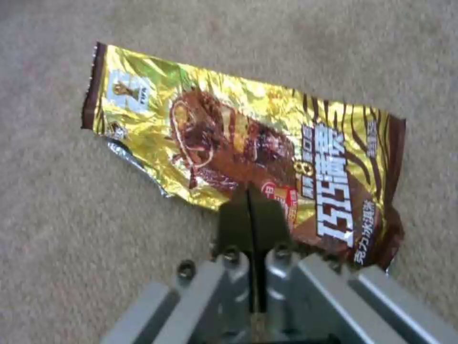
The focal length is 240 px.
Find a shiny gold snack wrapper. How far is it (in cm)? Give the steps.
Pixel: (207, 132)
Edge pixels: (82, 119), (393, 193)
Span in the image = sqrt((393 - 82)^2 + (193 - 119)^2) = 320 px
Physical span ≈ 20.3 cm
Depth = focal length * physical span / span in the image = 240 * 20.3 / 320 = 15.2 cm
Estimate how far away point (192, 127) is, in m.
0.157
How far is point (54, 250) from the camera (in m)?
0.150
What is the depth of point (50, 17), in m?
0.255
